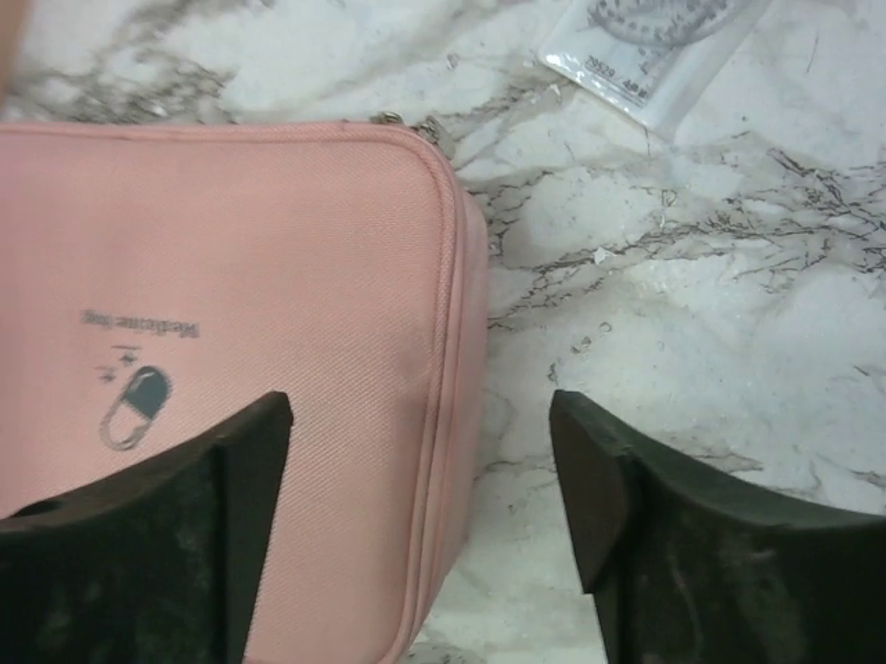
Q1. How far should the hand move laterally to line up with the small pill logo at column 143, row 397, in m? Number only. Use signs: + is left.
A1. +0.12

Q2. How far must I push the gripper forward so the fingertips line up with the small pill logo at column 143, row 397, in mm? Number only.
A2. 41

